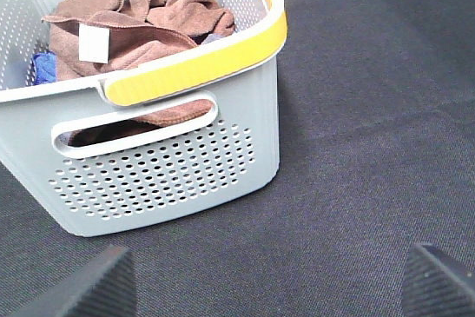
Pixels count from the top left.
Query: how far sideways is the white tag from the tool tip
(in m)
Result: left 0.162
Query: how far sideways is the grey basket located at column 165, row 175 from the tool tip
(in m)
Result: left 0.086
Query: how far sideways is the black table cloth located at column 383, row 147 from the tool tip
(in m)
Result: right 0.132
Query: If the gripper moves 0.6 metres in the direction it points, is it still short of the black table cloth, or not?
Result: Nope
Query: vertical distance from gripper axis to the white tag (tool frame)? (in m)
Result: up 0.033
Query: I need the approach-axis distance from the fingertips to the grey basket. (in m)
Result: 0.244
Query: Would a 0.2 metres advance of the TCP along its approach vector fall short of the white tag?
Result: Yep
